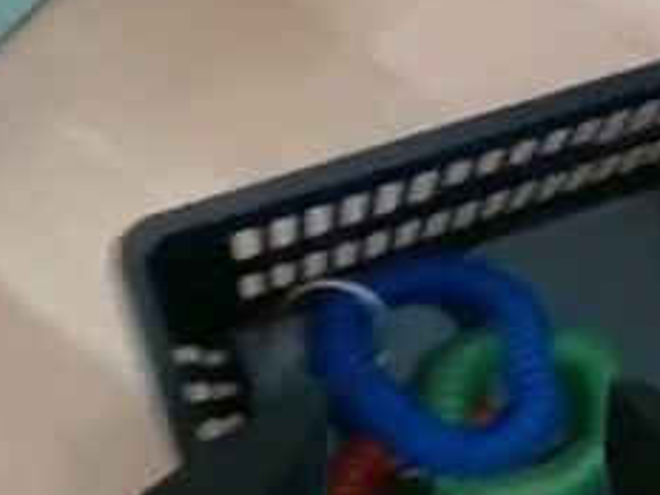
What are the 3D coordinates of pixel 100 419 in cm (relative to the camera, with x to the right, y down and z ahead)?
(-4.8, 3.6, 19.8)

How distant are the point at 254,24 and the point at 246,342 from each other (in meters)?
0.075

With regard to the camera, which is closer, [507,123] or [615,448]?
[615,448]

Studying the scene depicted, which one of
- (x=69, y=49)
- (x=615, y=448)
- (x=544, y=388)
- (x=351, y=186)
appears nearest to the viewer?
(x=615, y=448)

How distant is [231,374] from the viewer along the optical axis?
196 mm

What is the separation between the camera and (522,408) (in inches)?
7.25

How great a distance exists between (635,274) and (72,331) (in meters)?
0.128

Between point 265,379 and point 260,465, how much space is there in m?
0.120

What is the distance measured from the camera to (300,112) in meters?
0.216

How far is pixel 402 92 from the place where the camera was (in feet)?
0.722

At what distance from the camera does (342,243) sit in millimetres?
185

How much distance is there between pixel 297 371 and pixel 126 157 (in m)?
0.061

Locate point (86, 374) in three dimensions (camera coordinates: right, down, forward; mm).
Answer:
(-51, 27, 200)

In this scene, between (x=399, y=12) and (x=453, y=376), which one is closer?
(x=453, y=376)

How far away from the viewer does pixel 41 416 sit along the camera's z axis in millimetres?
197

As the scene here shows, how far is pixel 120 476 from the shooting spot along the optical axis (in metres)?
0.196

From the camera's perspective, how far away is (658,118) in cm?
18.3

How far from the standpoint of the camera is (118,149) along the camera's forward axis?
0.210 m

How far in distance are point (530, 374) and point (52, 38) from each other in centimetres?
12.9

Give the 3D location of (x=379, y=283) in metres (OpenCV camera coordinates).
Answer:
(0.011, 0.008, 0.201)

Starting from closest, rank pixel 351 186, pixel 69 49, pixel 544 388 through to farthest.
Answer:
pixel 351 186
pixel 544 388
pixel 69 49

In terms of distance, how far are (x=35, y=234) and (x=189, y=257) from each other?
0.056 metres
